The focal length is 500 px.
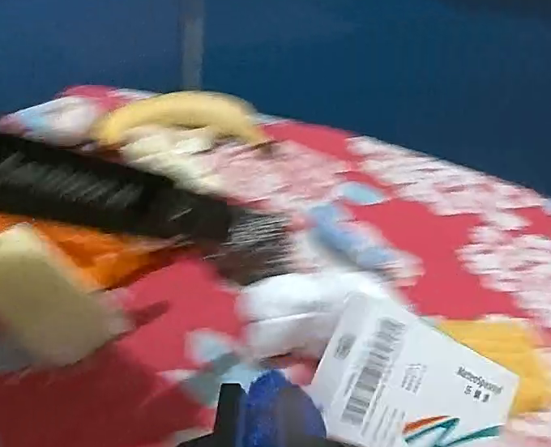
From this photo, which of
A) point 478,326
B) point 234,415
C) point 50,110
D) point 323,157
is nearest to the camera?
point 234,415

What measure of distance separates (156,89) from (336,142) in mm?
312

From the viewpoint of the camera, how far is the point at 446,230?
361mm

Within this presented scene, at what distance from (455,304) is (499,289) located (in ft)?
0.137

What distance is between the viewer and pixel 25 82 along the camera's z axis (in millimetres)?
623

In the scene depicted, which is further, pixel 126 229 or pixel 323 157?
pixel 323 157

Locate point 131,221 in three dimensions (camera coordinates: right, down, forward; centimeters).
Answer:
(-3.4, -0.1, 11.5)

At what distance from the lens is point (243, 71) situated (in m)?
0.665

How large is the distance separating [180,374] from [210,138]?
0.829 ft

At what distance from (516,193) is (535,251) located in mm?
100

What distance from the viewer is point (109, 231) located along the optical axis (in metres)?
0.112

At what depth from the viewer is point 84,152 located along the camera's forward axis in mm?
102

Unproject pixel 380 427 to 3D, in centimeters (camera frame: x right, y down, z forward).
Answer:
(3.8, 7.2, 16.4)

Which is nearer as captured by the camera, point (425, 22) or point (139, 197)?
point (139, 197)

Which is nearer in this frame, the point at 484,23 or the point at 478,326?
the point at 478,326

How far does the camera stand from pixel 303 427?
0.314 feet

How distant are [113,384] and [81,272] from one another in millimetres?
76

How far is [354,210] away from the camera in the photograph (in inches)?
14.64

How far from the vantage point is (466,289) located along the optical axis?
0.998 ft

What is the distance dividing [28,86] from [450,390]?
0.667 meters

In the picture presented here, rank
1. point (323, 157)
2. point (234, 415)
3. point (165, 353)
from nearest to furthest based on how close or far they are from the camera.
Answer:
point (234, 415) < point (165, 353) < point (323, 157)

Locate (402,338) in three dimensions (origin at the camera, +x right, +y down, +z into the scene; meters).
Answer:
(0.046, 0.041, 0.173)

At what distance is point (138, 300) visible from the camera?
0.887 ft
